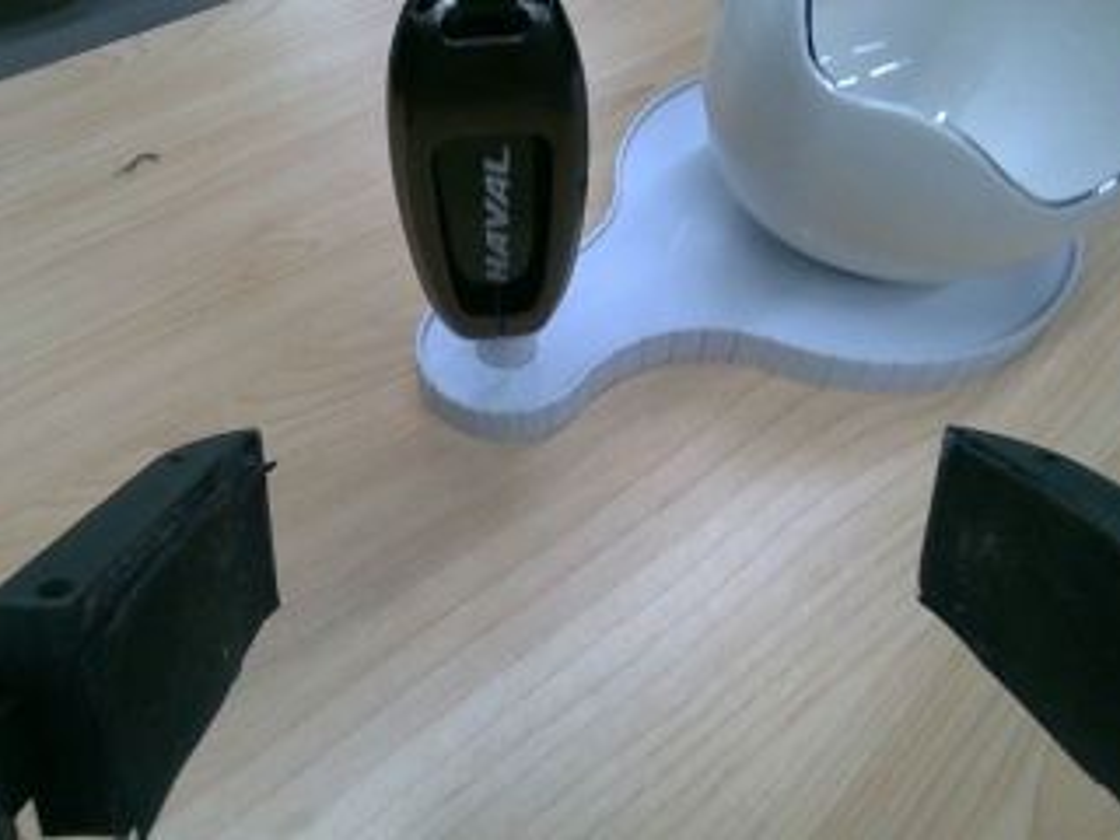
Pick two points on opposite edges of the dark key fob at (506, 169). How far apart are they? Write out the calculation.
True size ~ 4.0 cm
Endpoints: (393, 169), (586, 169)
Size in pixels = 586 - 393 = 193 px
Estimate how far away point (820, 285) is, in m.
0.26
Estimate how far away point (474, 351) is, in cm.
24.4
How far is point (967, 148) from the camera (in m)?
0.18
